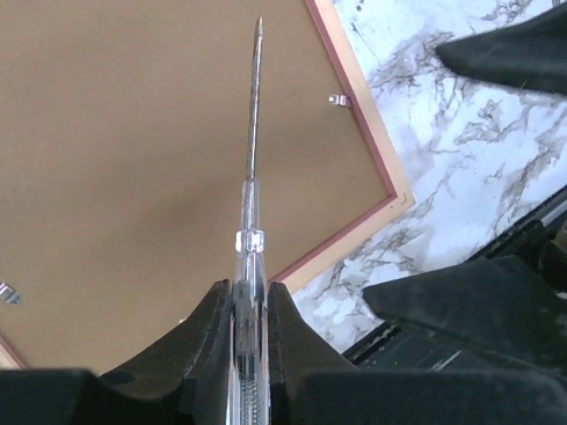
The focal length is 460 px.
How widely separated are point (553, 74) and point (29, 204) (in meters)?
0.282

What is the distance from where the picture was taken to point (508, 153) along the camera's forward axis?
0.479 m

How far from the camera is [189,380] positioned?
7.1 centimetres

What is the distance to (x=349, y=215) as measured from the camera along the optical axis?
0.387 m

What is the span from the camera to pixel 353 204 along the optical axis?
15.23 inches

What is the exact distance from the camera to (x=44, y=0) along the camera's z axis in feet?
0.911

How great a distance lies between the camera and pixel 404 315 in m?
0.166

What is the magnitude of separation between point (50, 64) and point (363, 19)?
249 mm

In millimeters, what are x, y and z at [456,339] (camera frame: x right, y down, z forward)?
(62, 46, 162)

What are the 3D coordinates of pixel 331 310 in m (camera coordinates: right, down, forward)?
(0.042, 0.087, 0.397)

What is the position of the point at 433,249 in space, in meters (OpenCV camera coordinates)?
(0.145, 0.036, 0.443)

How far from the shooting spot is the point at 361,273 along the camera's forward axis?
40.8 cm

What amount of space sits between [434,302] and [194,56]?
23.8cm

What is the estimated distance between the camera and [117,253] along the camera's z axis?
306 millimetres

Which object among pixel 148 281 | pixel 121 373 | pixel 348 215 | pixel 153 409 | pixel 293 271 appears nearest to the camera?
pixel 153 409

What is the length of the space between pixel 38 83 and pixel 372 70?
26.0 cm

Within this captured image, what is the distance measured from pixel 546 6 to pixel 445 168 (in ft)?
0.702

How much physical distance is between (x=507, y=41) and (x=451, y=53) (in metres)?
0.016

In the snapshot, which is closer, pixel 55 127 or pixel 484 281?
pixel 484 281

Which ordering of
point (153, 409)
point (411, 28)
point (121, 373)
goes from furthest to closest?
point (411, 28)
point (121, 373)
point (153, 409)

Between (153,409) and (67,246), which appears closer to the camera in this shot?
(153,409)

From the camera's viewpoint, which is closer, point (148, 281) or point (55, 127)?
point (55, 127)

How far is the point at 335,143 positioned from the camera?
1.233 ft
